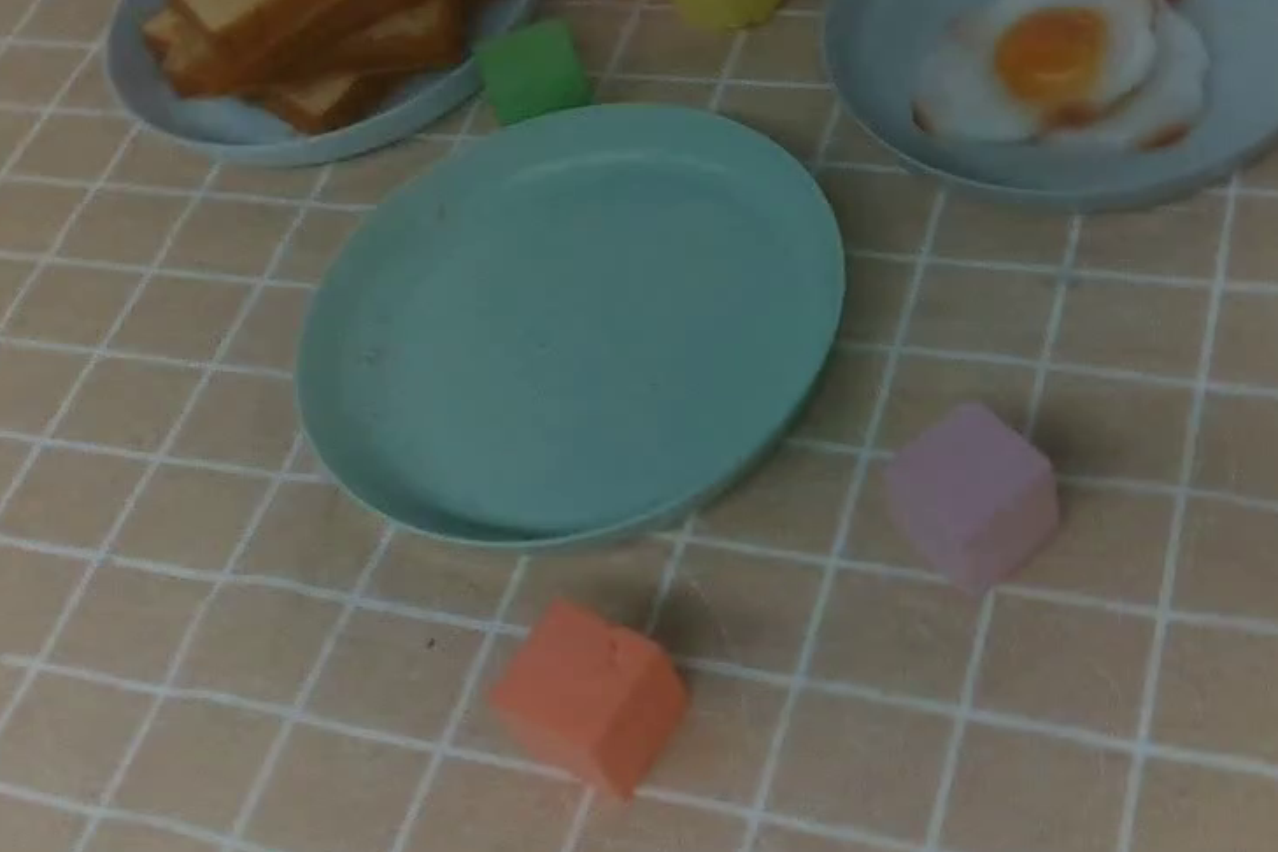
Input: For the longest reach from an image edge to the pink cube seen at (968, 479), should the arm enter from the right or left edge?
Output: left
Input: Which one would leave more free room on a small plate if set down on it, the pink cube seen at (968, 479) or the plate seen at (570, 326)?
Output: the pink cube
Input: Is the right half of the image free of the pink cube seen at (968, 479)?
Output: no
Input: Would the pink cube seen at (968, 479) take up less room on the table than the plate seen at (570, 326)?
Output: yes
